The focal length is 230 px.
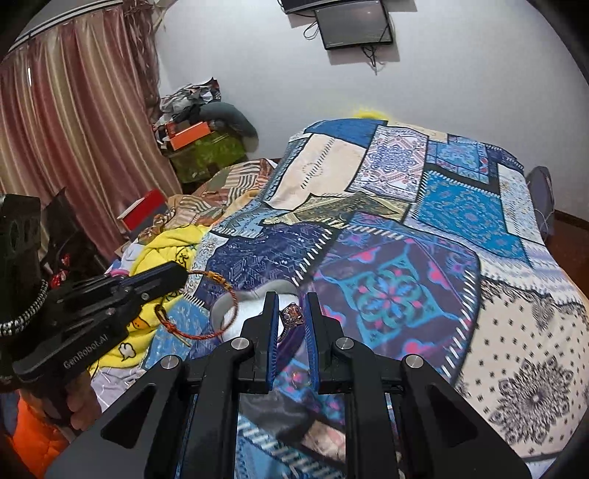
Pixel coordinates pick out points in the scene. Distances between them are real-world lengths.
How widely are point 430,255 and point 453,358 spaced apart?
4.95 inches

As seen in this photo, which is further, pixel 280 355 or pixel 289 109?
pixel 289 109

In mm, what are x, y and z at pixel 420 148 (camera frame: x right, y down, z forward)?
(368, -264, 511)

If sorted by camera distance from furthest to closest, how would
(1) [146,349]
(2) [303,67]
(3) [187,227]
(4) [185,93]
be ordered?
(4) [185,93], (2) [303,67], (3) [187,227], (1) [146,349]

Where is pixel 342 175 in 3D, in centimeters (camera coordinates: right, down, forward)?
(14.0, -17.4, 55.1)

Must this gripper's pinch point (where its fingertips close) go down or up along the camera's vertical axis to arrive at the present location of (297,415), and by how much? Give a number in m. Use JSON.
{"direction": "down", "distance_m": 0.113}

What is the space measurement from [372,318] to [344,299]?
3.8 centimetres

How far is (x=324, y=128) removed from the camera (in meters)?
0.639

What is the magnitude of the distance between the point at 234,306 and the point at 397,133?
0.657 metres

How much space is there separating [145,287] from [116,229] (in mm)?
1726

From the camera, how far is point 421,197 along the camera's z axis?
0.443 meters

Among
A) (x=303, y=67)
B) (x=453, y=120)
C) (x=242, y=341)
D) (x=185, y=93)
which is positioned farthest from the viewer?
(x=185, y=93)

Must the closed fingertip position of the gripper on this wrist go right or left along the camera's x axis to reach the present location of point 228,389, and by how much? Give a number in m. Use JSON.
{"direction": "left", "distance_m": 0.019}

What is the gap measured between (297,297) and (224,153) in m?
1.563

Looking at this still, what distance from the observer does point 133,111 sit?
1.268 meters

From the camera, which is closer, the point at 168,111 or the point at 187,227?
the point at 187,227

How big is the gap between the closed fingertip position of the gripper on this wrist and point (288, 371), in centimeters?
10.8

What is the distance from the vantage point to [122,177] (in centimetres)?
137.3

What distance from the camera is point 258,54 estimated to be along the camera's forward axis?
1.131 meters

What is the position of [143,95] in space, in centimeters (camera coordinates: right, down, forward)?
(-125.2, -129.5, 136.8)

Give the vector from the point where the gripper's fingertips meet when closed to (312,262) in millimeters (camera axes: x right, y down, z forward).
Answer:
(30, -14, 153)

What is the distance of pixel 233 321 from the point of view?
23.0 cm

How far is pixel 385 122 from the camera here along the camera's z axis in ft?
2.034

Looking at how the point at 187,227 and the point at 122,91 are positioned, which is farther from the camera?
the point at 122,91

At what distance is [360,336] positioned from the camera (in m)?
0.203

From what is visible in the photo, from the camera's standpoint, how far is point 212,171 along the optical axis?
47.87 inches

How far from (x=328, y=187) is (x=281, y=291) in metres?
0.365
